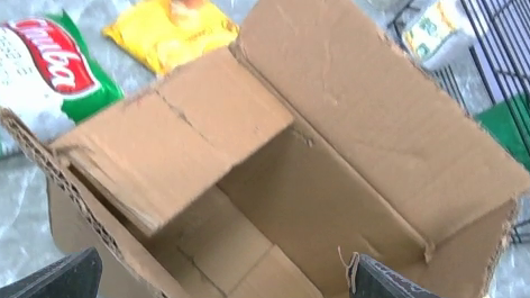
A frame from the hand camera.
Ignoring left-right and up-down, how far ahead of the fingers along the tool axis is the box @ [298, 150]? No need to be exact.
approx. 21 centimeters
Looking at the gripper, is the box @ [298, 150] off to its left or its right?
right
